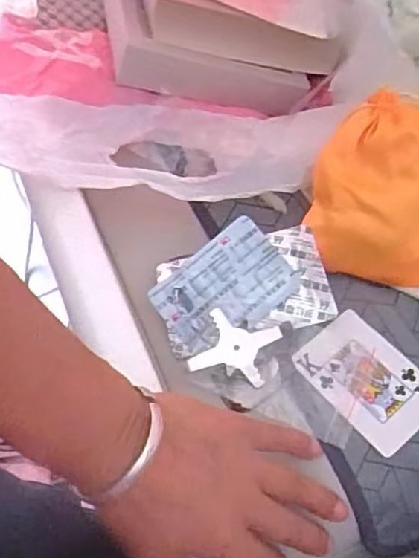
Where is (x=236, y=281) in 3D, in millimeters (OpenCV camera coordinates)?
(17, 2, 372)

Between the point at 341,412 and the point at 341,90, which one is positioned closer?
the point at 341,412

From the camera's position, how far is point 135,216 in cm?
40.9

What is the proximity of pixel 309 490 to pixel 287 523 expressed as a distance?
23 millimetres

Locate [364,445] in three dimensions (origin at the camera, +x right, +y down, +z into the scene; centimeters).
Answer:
(9.3, 10.0, 33.7)

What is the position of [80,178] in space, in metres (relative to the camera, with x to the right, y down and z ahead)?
(-0.089, -0.069, 0.401)

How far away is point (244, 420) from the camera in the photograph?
30.8 cm

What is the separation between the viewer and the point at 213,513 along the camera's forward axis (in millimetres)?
279

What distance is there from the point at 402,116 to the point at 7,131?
0.894ft

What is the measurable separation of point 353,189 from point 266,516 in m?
0.209

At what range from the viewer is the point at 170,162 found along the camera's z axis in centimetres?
44.9

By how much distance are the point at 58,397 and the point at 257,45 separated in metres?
0.335

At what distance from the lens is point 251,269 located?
37.4 cm

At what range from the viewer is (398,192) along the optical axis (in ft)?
1.215

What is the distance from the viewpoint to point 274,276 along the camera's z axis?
1.223 feet

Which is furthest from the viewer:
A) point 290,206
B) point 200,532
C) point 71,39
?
point 71,39

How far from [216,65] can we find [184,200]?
0.418ft

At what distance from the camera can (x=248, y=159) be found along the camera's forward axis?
44.3cm

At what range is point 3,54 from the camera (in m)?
0.456

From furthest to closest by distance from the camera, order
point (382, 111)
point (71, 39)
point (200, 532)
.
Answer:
1. point (71, 39)
2. point (382, 111)
3. point (200, 532)

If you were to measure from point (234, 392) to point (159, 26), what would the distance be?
0.278m

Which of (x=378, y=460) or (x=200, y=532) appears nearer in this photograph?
(x=200, y=532)
